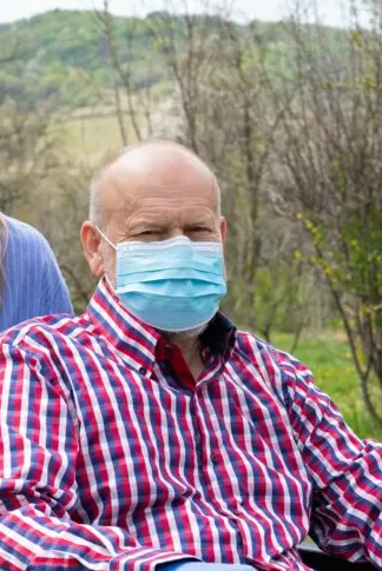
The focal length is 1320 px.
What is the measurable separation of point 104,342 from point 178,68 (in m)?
8.09

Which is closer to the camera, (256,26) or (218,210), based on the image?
(218,210)

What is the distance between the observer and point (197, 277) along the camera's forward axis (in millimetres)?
2605

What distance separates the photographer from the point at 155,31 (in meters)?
10.8

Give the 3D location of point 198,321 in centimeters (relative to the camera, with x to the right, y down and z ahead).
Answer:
(2, 7, 263)

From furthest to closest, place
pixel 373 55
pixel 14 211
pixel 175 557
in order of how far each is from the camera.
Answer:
pixel 14 211
pixel 373 55
pixel 175 557

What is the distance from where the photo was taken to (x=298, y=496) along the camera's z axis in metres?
2.57

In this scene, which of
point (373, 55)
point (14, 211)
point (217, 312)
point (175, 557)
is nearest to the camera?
point (175, 557)

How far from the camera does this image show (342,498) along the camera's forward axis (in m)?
2.63

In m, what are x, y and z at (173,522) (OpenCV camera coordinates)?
(-0.03, 0.43, 2.38)

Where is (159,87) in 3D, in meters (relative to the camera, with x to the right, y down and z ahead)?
(-0.28, -1.75, 11.63)

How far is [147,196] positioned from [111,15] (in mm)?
8277

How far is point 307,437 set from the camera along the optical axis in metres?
2.70

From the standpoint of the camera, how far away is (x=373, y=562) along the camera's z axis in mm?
2613

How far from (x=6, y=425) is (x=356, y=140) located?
6601mm

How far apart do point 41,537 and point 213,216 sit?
0.83m

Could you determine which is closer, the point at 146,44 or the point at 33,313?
the point at 33,313

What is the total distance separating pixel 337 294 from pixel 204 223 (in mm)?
6564

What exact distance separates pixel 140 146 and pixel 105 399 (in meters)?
0.56

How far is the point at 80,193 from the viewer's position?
13.6 m

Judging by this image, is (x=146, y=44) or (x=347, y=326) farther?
(x=146, y=44)

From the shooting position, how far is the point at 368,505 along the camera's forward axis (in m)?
2.61

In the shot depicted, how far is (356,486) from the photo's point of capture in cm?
263
